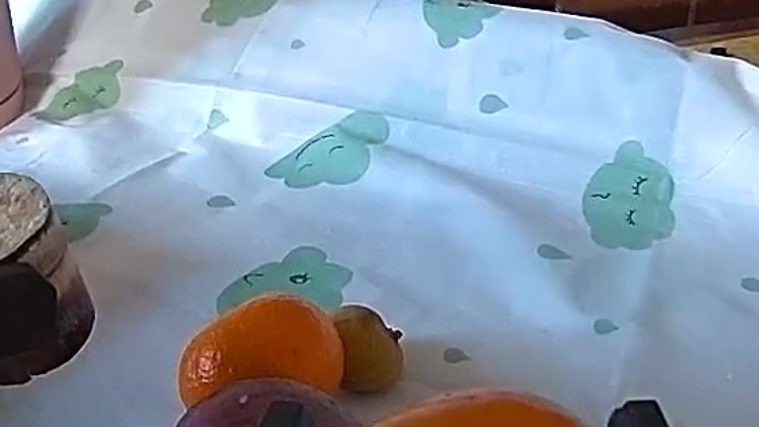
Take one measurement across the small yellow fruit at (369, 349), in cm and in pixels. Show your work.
Real span: about 2.7 cm
Endpoints: (363, 306), (375, 392)
Span in the image = sqrt((375 - 363)^2 + (392 - 306)^2) = 87 px
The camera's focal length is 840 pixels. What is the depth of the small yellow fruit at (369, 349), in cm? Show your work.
Depth = focal length * real span / span in the image = 840 * 2.7 / 87 = 26.1 cm
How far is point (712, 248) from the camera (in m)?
0.351
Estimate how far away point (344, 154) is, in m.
0.401
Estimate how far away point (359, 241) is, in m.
0.341
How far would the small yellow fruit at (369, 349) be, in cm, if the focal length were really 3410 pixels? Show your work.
Depth = focal length * real span / span in the image = 3410 * 2.7 / 87 = 105.8 cm
